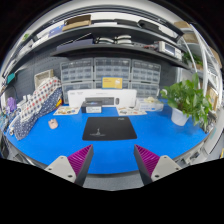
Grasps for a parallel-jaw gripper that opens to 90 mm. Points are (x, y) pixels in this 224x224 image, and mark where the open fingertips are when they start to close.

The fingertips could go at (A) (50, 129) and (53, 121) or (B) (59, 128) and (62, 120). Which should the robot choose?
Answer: A

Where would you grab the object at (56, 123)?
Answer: [[48, 127], [58, 122]]

